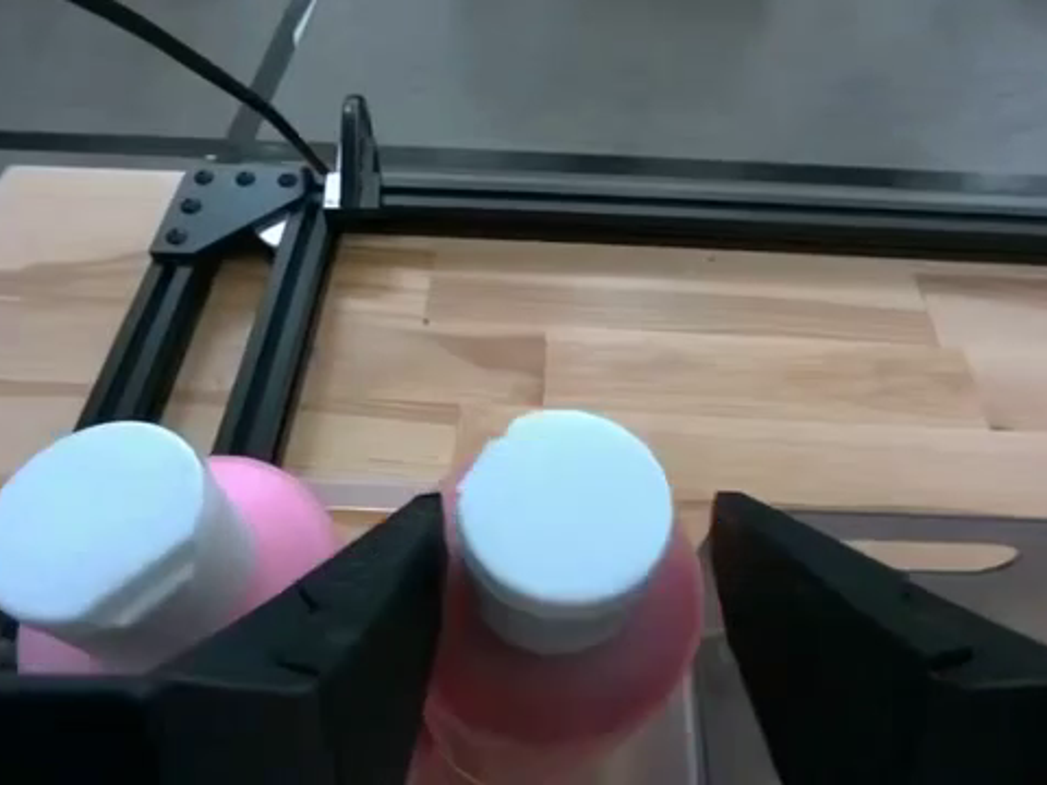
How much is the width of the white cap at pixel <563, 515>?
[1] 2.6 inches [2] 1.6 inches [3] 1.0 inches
[3] 1.0 inches
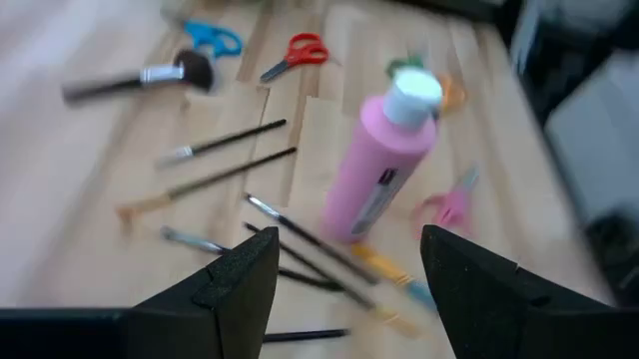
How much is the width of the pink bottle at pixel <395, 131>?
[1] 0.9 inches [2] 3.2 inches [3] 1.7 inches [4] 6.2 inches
[3] 1.7 inches
